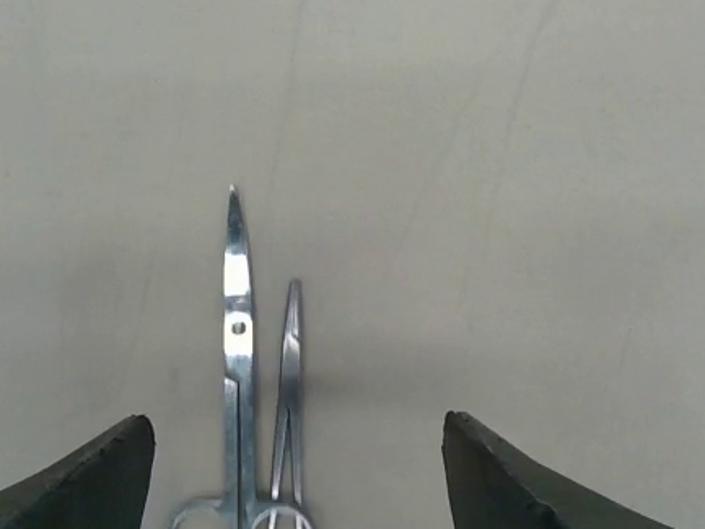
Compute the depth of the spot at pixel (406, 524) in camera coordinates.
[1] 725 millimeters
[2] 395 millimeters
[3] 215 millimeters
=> [3]
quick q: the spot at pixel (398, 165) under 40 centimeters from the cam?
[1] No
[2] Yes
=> [2]
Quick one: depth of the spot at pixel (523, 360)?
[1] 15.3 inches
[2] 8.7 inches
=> [2]
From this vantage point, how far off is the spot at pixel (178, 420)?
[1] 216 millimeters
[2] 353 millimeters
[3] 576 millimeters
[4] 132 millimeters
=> [1]
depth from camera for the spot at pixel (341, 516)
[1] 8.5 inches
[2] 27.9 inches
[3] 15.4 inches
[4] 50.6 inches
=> [1]
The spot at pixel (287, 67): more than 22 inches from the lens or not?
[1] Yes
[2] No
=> [2]
